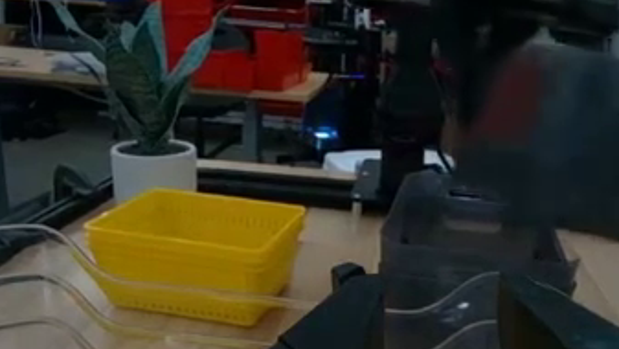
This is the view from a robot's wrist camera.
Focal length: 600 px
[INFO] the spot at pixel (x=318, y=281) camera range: 23in
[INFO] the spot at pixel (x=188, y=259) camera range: 19in
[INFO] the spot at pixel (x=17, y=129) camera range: 159in
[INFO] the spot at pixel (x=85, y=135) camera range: 170in
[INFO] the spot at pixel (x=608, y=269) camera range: 25in
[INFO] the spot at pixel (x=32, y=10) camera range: 168in
